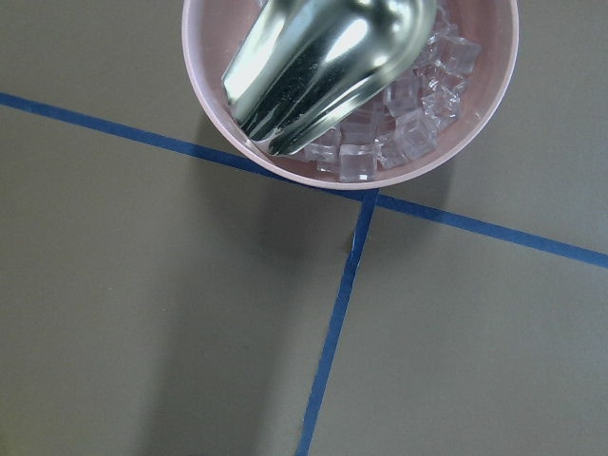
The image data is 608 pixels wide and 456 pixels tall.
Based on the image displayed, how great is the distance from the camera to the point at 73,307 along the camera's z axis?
348mm

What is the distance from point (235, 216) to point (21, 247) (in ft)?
0.574

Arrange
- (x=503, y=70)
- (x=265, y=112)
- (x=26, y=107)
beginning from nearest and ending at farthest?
(x=503, y=70), (x=265, y=112), (x=26, y=107)

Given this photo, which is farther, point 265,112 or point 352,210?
point 352,210

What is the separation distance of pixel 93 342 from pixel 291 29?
27.6 centimetres

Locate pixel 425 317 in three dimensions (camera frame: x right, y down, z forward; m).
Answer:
(0.093, 0.070, 0.339)

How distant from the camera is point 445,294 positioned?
13.39 inches

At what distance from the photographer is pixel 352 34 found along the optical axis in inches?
10.91

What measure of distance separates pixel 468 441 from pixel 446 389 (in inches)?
1.62

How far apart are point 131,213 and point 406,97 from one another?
0.229 metres

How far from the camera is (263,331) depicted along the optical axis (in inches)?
13.47

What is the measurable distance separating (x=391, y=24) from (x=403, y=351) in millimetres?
232

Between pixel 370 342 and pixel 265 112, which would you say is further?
pixel 370 342

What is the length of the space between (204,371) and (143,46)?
26.9cm

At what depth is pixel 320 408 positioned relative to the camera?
33.6 cm

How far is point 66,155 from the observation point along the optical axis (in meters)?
0.359

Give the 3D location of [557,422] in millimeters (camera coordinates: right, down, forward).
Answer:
(190, 148, 330)

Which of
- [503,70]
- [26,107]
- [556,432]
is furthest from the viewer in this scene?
[26,107]

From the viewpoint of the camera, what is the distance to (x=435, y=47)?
0.301 m

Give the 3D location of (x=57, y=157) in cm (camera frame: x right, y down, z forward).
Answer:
(-20.3, -5.7, 35.9)

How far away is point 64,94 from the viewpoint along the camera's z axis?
0.363m

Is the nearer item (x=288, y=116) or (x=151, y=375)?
(x=288, y=116)

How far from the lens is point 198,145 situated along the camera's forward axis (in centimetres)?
35.6
